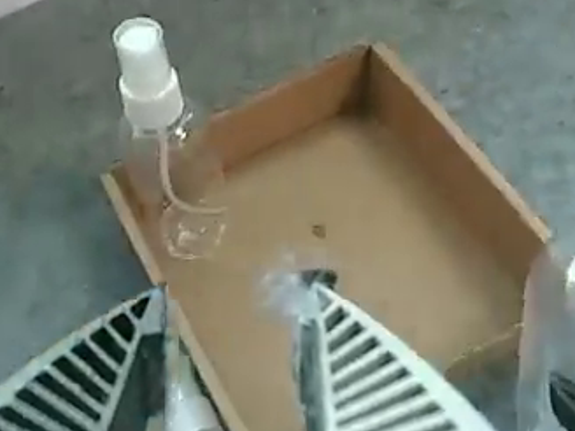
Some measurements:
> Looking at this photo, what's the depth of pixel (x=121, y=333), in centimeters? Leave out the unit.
12.3
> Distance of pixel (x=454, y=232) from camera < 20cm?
No
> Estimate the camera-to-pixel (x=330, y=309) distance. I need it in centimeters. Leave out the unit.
12.4
